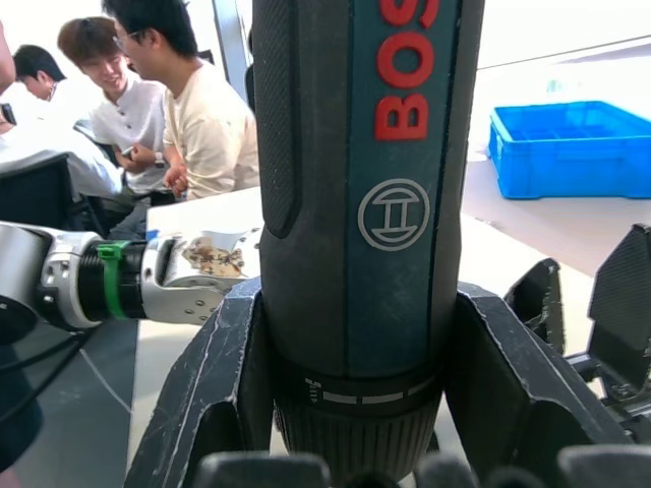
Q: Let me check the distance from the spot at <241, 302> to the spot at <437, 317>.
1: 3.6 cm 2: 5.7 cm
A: 1
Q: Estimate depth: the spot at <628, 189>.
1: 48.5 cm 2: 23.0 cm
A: 1
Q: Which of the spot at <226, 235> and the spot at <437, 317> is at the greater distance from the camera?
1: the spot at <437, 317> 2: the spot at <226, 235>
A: 2
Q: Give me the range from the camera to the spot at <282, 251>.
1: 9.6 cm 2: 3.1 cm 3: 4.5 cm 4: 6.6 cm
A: 4
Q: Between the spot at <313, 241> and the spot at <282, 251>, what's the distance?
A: 0.7 cm.
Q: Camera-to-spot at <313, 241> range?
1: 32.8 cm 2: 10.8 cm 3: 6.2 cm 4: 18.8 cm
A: 3
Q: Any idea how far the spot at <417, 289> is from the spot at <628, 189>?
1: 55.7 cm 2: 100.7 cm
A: 1
